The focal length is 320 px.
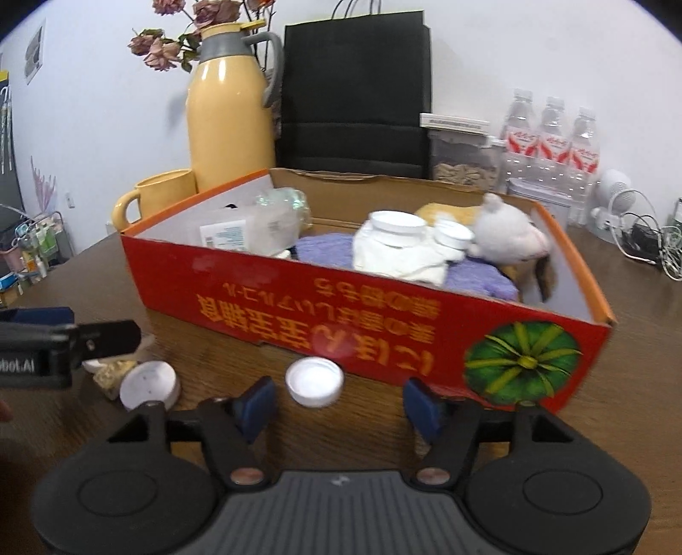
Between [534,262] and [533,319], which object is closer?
[533,319]

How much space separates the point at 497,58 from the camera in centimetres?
37.9

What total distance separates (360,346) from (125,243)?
0.195 m

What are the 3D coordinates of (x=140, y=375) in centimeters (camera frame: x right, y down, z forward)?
(-12.4, 4.2, 16.4)

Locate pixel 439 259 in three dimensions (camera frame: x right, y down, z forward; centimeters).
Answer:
(6.5, -3.2, 20.1)

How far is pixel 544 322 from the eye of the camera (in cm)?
11.7

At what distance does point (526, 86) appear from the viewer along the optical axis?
38.6 centimetres

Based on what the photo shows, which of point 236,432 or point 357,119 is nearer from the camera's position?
point 236,432

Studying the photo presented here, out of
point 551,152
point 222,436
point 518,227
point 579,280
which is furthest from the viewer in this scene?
point 551,152

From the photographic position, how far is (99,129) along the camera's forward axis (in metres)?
0.779

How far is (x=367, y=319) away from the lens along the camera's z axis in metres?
0.154

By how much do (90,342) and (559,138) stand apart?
63.2 cm

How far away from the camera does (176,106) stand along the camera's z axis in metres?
0.648

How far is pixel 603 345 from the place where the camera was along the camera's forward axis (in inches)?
4.32

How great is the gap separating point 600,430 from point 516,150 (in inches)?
18.28

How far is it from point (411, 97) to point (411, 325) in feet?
1.354

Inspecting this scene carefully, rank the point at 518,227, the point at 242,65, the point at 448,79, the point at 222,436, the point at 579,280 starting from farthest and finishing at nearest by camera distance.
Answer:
the point at 448,79 > the point at 242,65 > the point at 518,227 > the point at 579,280 > the point at 222,436

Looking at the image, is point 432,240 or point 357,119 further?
point 357,119

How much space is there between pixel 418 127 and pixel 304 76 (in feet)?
0.719

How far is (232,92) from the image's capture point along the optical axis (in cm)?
35.7

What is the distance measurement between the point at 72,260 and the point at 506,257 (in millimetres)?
559

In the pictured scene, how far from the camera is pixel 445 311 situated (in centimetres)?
13.4

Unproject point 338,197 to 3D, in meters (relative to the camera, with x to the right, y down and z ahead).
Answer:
(-0.004, -0.130, 0.361)
